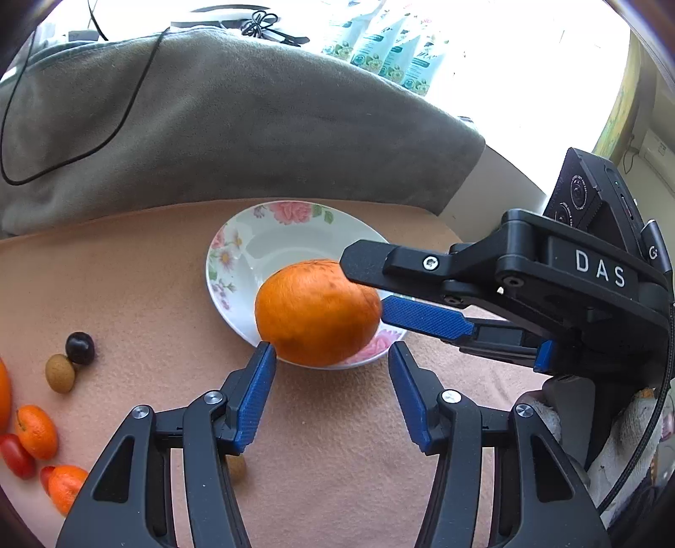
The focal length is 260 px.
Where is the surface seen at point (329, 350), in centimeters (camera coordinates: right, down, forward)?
(-0.2, 3.7, 13.2)

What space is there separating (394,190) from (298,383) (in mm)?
317

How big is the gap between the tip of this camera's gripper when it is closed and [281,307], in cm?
3.3

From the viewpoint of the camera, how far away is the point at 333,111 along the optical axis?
0.757 feet

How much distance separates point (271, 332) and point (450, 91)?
1.547 m

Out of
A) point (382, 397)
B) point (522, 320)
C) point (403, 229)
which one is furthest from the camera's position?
point (403, 229)

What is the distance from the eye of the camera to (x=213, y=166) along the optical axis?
0.214m

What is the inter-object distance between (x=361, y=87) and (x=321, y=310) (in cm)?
24.2

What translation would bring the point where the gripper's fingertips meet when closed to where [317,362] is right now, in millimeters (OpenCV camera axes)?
(-8, 10, 6)

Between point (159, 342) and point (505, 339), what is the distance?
22.6 centimetres

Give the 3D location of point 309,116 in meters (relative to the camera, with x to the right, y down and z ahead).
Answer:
(-0.024, -0.165, 0.223)

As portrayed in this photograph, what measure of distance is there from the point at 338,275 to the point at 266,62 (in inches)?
7.87

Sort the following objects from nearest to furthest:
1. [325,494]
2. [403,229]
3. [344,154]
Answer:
[325,494], [344,154], [403,229]

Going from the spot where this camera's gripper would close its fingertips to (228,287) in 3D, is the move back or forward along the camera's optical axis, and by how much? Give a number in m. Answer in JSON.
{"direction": "forward", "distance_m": 0.050}

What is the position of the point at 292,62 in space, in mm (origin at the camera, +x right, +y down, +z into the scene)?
(-37, -200, 172)

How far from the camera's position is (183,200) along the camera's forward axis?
22.8 cm

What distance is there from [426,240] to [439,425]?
344 millimetres

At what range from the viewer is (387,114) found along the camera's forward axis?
25.8cm

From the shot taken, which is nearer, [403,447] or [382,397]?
[403,447]

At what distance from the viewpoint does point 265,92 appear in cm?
18.1

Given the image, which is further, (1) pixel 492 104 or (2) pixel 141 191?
(1) pixel 492 104

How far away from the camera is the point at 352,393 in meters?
0.178

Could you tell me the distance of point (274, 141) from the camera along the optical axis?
0.228m

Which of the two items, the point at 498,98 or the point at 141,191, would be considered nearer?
the point at 141,191

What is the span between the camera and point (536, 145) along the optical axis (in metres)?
1.288

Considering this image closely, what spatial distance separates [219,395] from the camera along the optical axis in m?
0.073

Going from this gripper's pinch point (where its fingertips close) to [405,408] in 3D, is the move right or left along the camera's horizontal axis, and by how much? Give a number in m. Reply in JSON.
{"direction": "right", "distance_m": 0.027}
